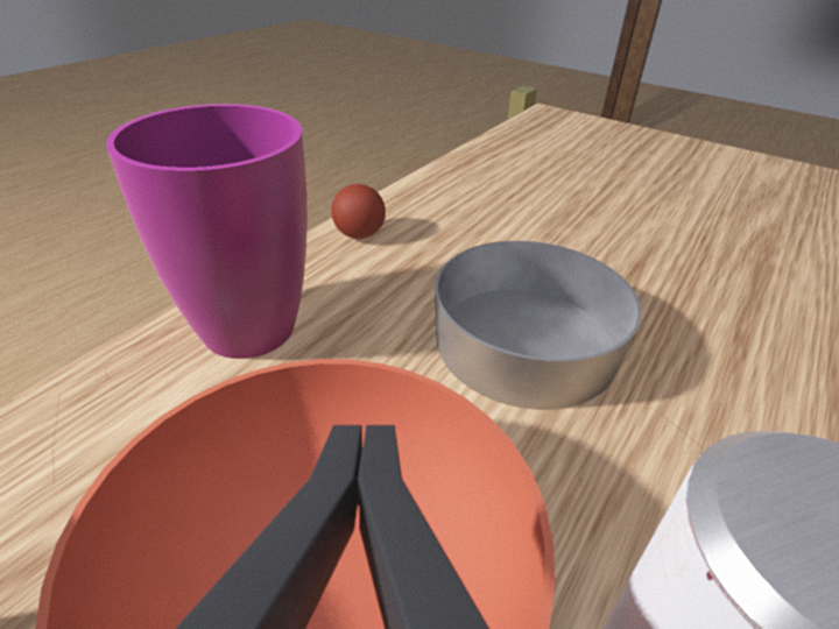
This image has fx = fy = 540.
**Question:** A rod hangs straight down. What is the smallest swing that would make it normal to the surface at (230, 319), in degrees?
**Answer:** 79

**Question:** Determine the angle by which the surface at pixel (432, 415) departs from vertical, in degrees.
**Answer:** 21

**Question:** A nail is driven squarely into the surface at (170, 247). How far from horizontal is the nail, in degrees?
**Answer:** 5

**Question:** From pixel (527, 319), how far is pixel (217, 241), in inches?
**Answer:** 7.8

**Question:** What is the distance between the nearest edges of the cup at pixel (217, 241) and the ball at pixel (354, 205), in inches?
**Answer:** 3.0

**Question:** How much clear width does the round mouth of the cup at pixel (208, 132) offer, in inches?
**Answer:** 3.3

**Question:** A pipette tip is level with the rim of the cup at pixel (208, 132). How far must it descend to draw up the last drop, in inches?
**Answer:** 4.8

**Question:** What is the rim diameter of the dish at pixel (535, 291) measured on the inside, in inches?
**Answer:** 4.5

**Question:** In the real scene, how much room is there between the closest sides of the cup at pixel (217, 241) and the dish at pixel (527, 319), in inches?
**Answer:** 3.0

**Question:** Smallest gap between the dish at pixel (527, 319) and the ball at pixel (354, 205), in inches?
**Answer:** 3.6

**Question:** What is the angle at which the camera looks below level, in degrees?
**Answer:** 38

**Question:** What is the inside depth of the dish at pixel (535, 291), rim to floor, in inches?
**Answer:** 1.5

